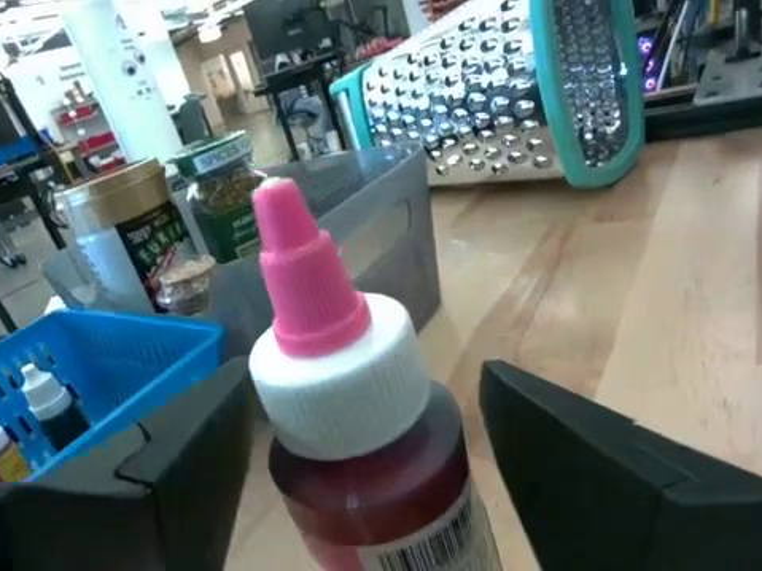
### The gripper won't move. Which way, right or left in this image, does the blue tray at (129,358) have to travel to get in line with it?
Right.

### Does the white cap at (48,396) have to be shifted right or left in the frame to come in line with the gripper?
Right.

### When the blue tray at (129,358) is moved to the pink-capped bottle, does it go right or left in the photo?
Right.

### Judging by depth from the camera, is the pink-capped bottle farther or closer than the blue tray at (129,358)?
Closer.

